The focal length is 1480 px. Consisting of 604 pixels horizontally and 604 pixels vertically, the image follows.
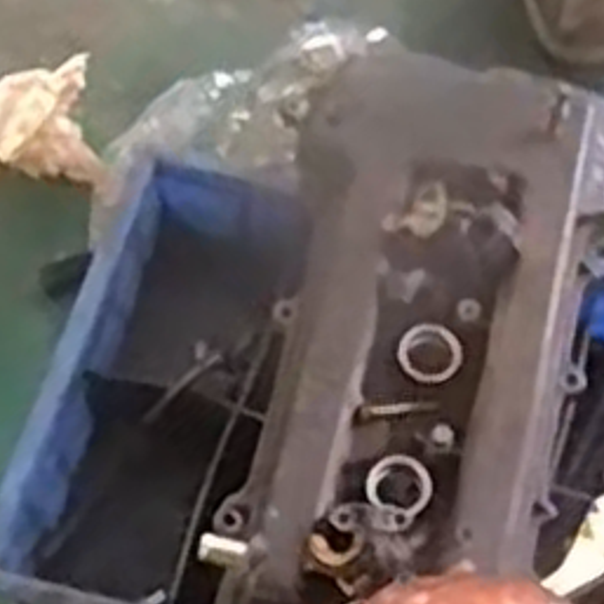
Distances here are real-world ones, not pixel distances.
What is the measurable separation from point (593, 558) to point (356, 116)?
0.550m

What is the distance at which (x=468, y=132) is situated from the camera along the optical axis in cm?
93.0

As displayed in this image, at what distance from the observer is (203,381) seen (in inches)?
36.79

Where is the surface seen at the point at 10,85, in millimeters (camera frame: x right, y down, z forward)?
(-207, -153, 1099)

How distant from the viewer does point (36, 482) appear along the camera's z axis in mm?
908

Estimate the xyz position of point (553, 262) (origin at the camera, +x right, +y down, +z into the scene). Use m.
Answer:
(0.147, -0.023, 0.860)

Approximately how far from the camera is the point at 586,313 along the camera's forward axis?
0.941 metres

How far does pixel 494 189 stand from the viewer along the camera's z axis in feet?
2.951

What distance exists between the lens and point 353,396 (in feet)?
2.748

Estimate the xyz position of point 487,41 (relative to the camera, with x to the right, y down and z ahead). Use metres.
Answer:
(0.148, -0.206, 1.188)

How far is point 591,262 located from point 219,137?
0.972ft

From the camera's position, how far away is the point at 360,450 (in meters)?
0.855

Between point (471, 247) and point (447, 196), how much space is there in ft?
0.125

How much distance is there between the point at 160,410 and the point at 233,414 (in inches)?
1.88

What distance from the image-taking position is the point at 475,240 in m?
0.875

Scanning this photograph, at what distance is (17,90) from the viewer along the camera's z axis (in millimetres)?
1094
